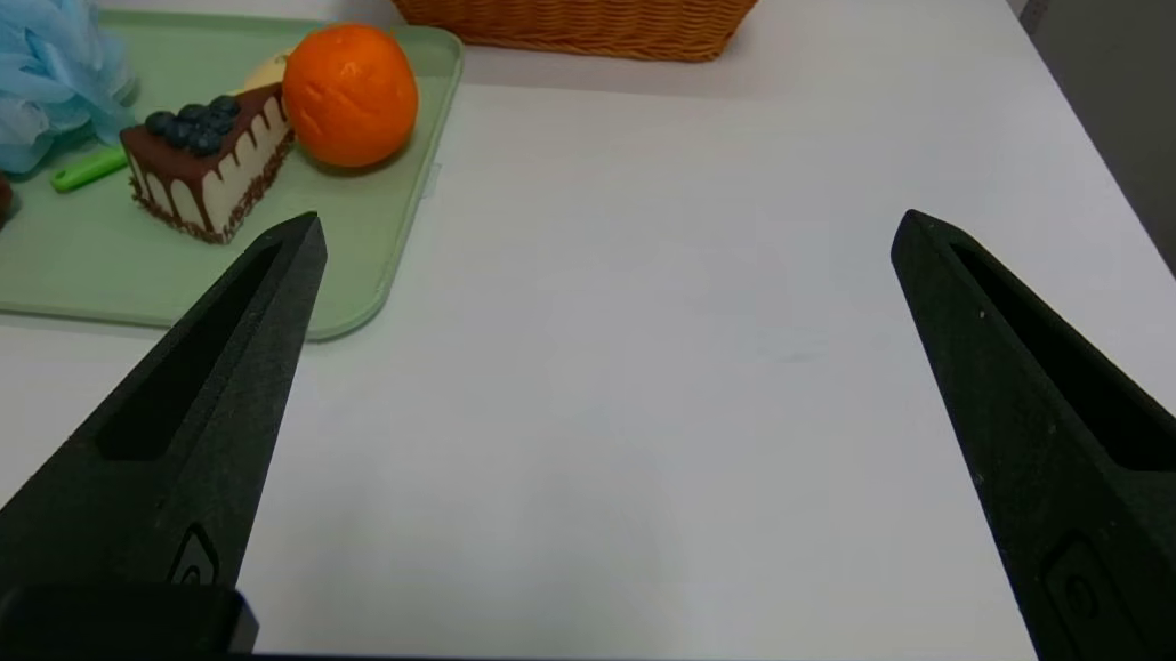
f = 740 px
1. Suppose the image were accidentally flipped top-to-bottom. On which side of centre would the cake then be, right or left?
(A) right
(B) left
(B)
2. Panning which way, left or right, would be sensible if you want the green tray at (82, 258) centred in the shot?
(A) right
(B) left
(B)
